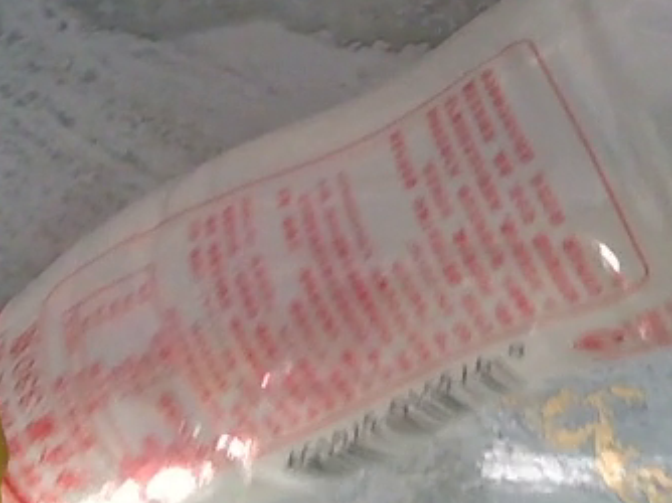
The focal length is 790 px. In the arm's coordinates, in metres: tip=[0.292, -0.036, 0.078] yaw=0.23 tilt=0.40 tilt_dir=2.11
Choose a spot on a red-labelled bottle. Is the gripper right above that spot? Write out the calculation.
Red-labelled bottle: at (413, 260)
Where the gripper would land: (404, 397)
Error right in the picture ≈ 0.001 m
Error up in the picture ≈ 0.019 m
Picture right, in the arm's axes = (cos(yaw), sin(yaw)) = (cos(0.23), sin(0.23)) = (0.974, 0.228)
Picture up, in the arm's axes = (-sin(yaw), cos(yaw)) = (-0.228, 0.974)
Move = error right * picture right + error up * picture up = 0.001 * (0.974, 0.228) + 0.019 * (-0.228, 0.974) = (-0.003, 0.019) m
New position = tip + move = (0.292, -0.036) + (-0.003, 0.019) = (0.289, -0.017) m
Distance to move = sqrt((-0.003)^2 + 0.019^2) = 0.019 m
Lined up (within 0.02 m)? 0.019 < 0.02, so yes
